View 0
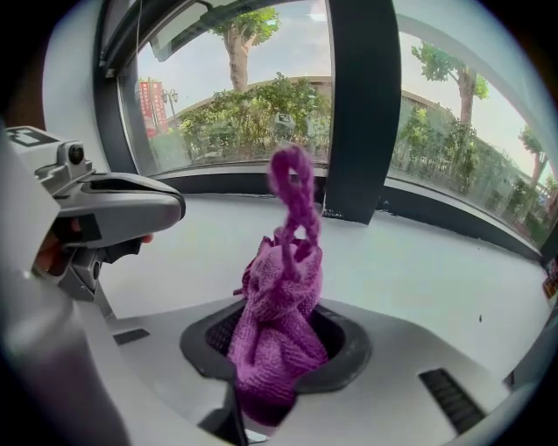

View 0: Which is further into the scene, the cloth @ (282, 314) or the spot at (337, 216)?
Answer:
spot at (337, 216)
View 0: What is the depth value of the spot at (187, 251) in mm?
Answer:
169
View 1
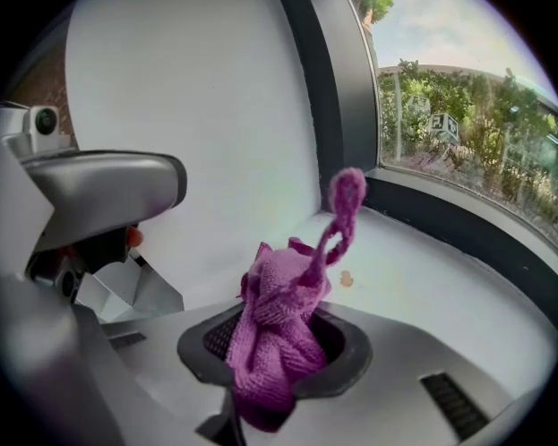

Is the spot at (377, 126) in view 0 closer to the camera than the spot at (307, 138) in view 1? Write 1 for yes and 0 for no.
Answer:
1
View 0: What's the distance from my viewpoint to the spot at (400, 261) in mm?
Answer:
127
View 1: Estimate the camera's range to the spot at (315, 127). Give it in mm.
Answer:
156
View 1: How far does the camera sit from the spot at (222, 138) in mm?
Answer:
113
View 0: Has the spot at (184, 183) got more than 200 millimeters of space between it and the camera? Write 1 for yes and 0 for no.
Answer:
1
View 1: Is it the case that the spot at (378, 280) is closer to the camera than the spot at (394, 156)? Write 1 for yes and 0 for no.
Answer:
1
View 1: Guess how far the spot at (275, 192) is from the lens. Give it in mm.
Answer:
167
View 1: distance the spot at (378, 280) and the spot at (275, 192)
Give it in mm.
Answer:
151
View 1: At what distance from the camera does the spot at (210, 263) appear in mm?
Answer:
151
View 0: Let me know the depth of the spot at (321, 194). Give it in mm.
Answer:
227
